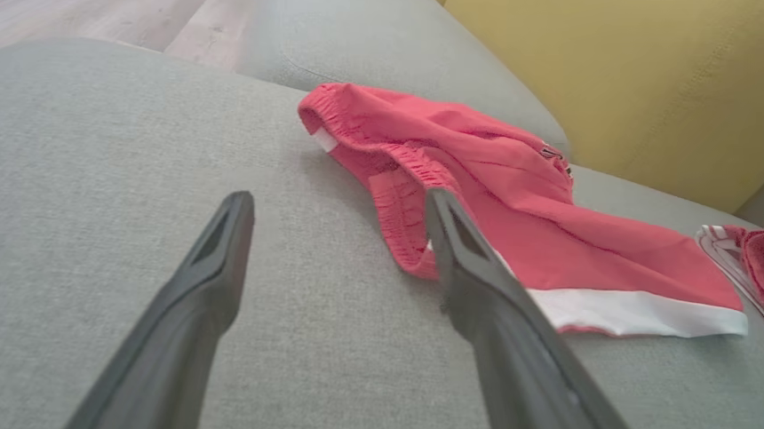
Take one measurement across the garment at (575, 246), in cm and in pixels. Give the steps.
Real span ~ 31.9 cm
Opposite edges: (315, 139), (744, 316)
Apparent span = sqrt((744 - 315)**2 + (316 - 139)**2) = 464 px
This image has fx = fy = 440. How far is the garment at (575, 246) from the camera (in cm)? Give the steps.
Depth = focal length * real span / apparent span = 440 * 31.9 / 464 = 30.2 cm
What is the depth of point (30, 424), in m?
0.152
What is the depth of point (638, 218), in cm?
43.7
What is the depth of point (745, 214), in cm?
76.8
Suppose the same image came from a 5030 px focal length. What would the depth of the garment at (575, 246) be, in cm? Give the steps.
Depth = focal length * real span / apparent span = 5030 * 31.9 / 464 = 345.8 cm
